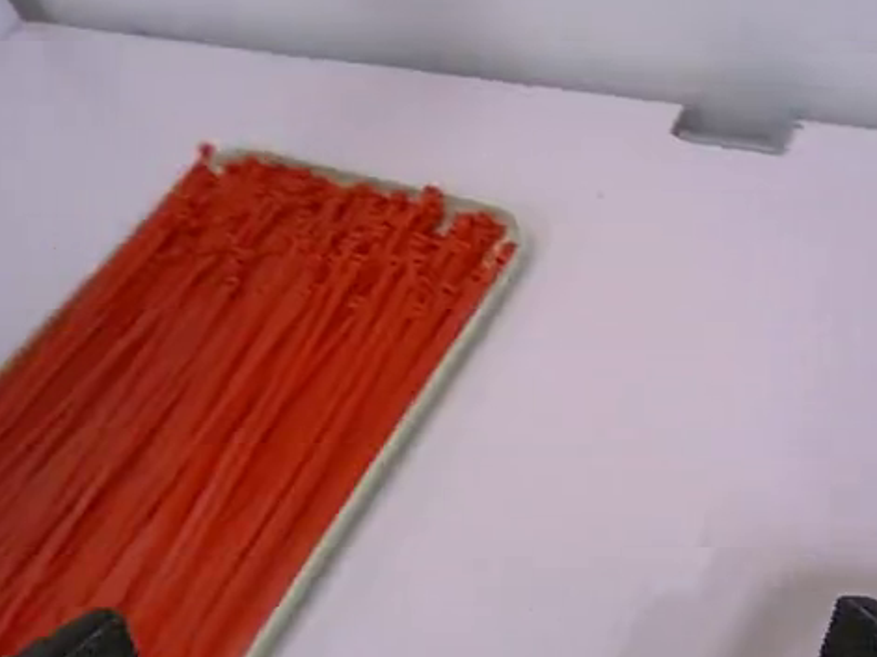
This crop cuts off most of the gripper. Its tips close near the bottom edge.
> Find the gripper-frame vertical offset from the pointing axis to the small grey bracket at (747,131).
up by 0.7 inches
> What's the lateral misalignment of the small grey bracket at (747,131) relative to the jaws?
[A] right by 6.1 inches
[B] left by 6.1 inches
A
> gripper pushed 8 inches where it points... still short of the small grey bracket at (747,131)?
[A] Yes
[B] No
A
